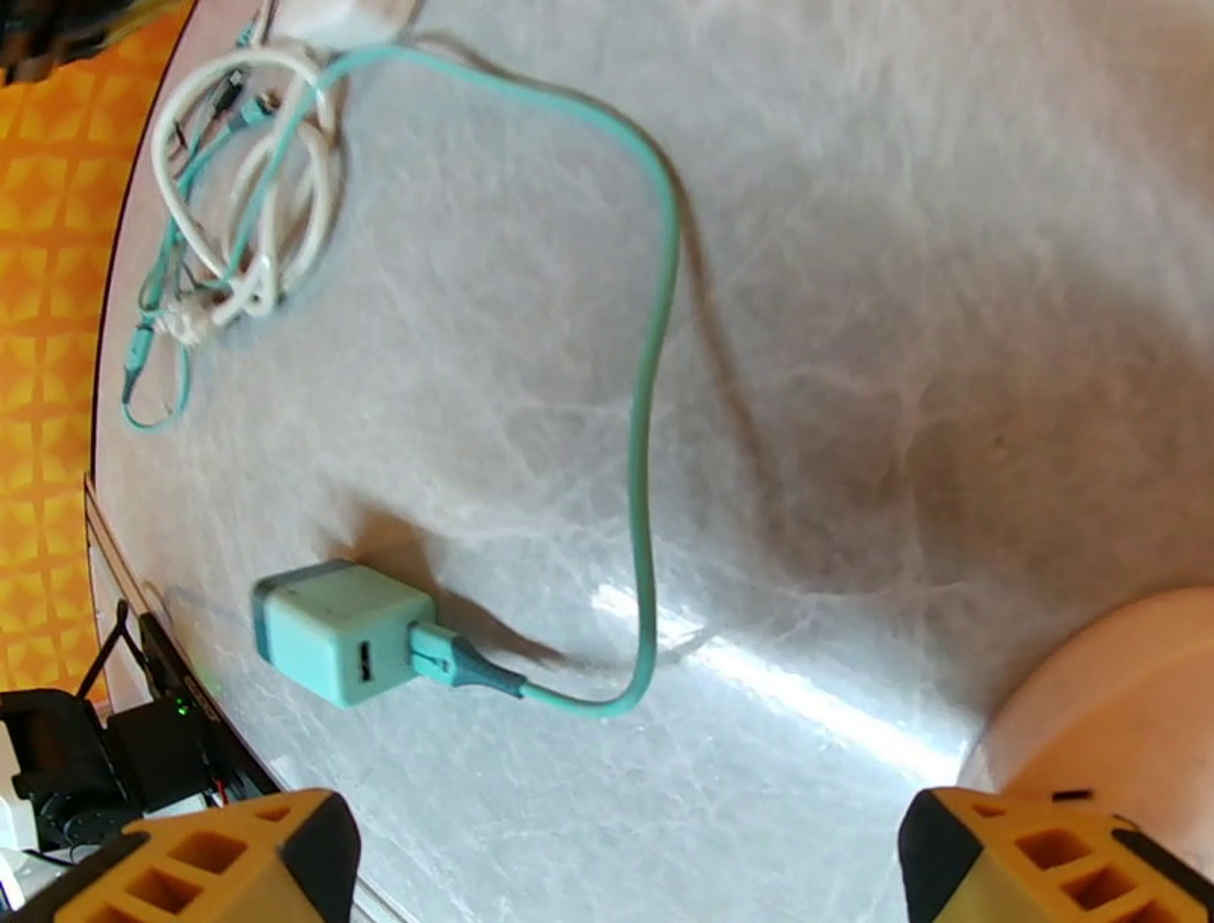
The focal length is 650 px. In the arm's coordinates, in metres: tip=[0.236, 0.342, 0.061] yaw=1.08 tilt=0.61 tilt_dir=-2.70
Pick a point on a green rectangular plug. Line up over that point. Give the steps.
Green rectangular plug: pixel (334, 620)
Going straight down, the gripper lands at: (753, 692)
Offset right in the picture ≈ -0.099 m
Offset up in the picture ≈ 0.009 m
Picture right, in the arm's axes = (cos(yaw), sin(yaw)) = (cos(1.08), sin(1.08)) = (0.471, 0.882)
Picture up, in the arm's axes = (-sin(yaw), cos(yaw)) = (-0.882, 0.471)
Move = offset right · picture right + offset up · picture up = -0.099 · (0.471, 0.882) + 0.009 · (-0.882, 0.471) = (-0.055, -0.083) m
Target = tip + move = (0.236, 0.342) + (-0.055, -0.083) = (0.181, 0.259) m
Length of the move = √((-0.055)² + (-0.083)²) = 0.100 m
Lined up already (within 0.02 m)? 0.100 ≥ 0.02, so no
